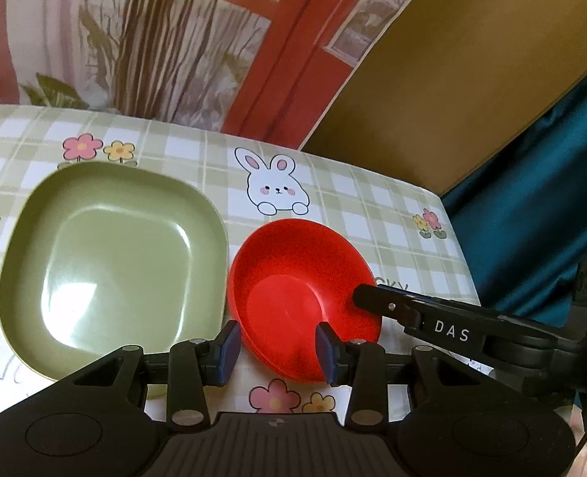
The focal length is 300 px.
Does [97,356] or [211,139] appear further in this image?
[211,139]

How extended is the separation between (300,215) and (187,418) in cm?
26.3

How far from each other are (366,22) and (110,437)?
34.3cm

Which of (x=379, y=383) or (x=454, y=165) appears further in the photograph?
(x=454, y=165)

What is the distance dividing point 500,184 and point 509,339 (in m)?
0.434

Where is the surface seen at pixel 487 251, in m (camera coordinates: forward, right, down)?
(0.461, 0.346, 0.018)

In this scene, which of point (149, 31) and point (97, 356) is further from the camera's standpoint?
point (149, 31)

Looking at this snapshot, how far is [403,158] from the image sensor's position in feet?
1.496

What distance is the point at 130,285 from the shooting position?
0.627 feet

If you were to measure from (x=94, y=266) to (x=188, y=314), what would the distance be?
78 mm

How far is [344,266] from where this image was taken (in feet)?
0.764

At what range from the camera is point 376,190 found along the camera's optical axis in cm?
40.4

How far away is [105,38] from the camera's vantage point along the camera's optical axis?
0.211 m

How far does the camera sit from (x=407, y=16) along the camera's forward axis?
25.1 centimetres

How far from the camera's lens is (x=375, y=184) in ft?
1.353

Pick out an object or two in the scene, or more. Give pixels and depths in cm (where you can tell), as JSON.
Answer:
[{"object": "red bowl", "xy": [295, 282], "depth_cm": 24.0}, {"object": "teal curtain", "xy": [548, 184]}, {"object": "square green plate", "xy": [112, 258], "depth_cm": 19.1}]

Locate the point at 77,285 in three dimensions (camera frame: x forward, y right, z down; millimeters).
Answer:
(168, -148, 31)

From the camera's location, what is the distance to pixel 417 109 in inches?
14.71
